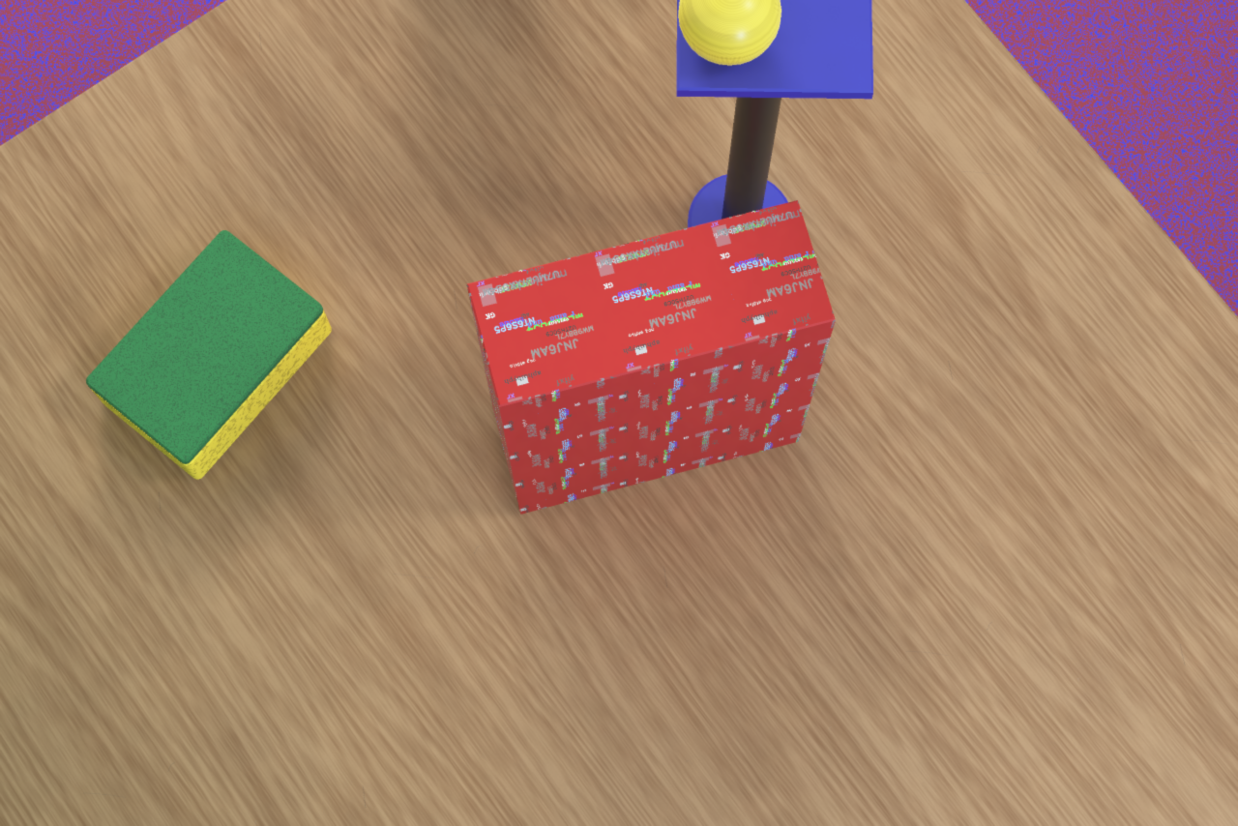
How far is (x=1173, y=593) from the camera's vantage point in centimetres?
111.1

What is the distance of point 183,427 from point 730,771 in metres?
0.336

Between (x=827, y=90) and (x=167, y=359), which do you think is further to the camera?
(x=167, y=359)

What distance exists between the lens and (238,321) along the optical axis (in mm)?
1112

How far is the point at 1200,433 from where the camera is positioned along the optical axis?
1135 mm

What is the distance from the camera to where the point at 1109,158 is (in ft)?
6.654

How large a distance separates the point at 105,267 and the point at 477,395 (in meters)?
0.219

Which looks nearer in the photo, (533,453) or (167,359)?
(533,453)

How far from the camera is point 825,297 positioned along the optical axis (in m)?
0.938

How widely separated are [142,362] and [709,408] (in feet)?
1.010

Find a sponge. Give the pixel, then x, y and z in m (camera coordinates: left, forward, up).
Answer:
(210, 354), at (0.215, 1.107, 0.031)

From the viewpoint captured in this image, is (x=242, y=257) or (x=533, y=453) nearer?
(x=533, y=453)

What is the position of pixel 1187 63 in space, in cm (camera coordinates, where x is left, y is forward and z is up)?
(-55.6, 205.6, 34.2)

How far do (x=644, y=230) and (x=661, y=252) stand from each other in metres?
0.226

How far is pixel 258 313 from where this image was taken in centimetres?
111.3

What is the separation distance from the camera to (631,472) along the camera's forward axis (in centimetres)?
109.9

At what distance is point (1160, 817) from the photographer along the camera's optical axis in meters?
1.078

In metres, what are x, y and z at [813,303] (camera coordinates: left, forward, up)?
(-0.087, 0.937, 0.049)
